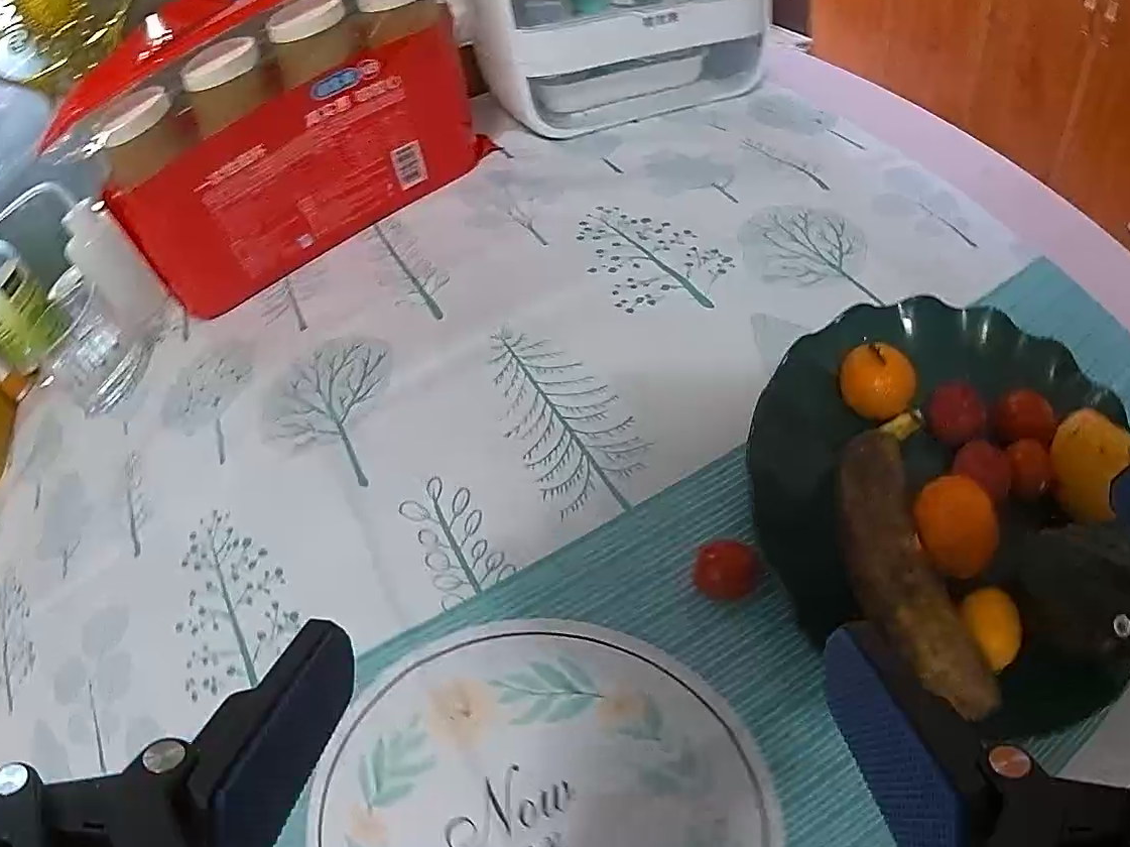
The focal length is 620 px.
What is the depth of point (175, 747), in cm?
7.0
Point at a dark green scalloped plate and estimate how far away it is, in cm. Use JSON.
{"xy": [804, 425], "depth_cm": 28.8}
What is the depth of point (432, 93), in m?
0.398
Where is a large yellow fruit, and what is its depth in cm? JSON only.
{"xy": [1090, 447], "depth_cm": 22.0}
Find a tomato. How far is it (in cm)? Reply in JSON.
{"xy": [726, 570], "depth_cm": 25.0}
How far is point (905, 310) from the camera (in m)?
0.307
